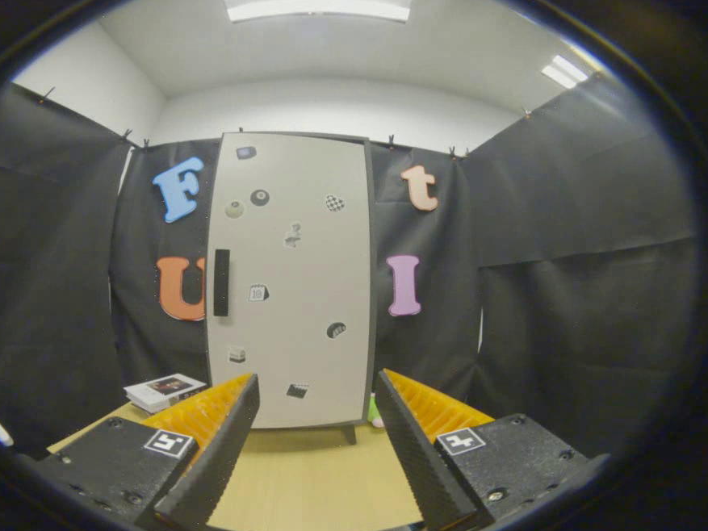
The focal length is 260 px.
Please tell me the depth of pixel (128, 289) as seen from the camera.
85.4 centimetres
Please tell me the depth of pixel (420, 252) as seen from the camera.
120.5 centimetres
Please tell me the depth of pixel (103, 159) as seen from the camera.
72.7 centimetres
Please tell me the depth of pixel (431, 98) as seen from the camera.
141.9 centimetres
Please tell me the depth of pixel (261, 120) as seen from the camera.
123.8 centimetres
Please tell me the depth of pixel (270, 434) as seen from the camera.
59.4 centimetres
